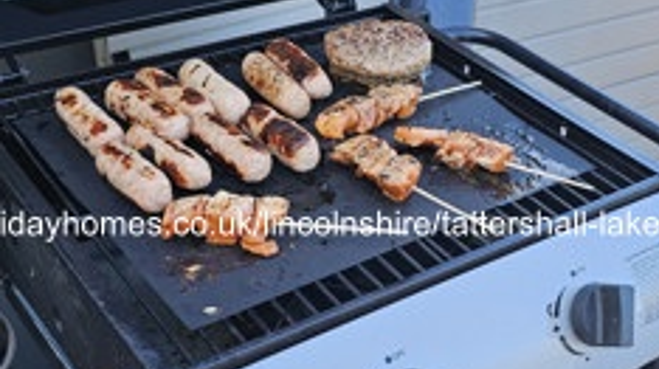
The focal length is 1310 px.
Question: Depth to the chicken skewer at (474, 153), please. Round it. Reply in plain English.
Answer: The chicken skewer at (474, 153) is at a depth of 1.2 m.

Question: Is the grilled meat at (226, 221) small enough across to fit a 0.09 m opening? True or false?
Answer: true

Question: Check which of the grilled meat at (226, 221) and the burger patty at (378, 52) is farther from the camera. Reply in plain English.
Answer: Checking the grilled meat at (226, 221) against the burger patty at (378, 52), the farther from the camera turns out to be the burger patty.

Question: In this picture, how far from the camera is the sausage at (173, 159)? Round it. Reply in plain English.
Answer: Relative to the camera, the sausage at (173, 159) sits at a depth of 1.2 m.

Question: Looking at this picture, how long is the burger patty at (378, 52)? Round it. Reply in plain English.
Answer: From one end to the other, the burger patty at (378, 52) is roughly 0.1 m.

